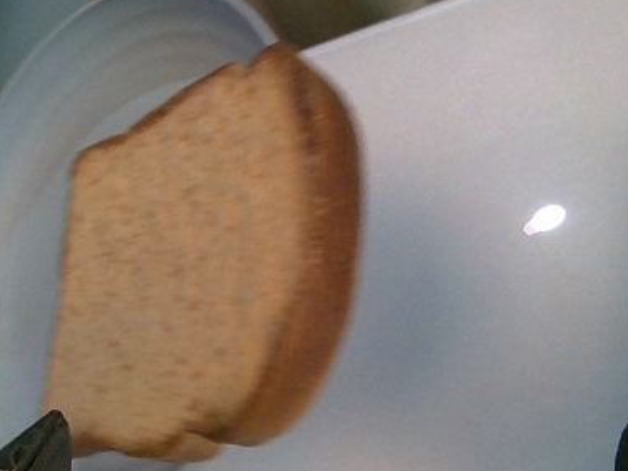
the plate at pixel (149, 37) distance from lens: 10 inches
the bread distance from lens: 7 inches
the bread L-R distance from jaws: 1 inch left
the plate lateral side relative to the gripper: Left
Up/down (gripper camera) from the tool axis to the plate: Up
